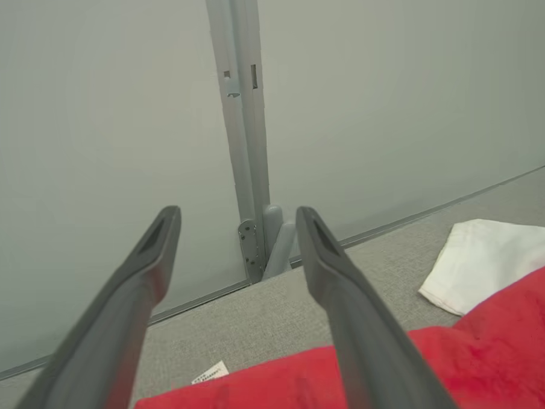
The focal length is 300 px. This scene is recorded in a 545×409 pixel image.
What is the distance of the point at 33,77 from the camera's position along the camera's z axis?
254 mm

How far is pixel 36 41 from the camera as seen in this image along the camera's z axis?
24.7 cm

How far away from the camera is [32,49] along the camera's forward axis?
24.7cm

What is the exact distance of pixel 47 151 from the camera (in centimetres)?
29.2

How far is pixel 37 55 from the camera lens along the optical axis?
25.0 centimetres

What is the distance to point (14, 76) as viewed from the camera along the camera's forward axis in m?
0.245

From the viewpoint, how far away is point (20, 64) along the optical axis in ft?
0.803

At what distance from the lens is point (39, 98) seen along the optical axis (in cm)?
26.5
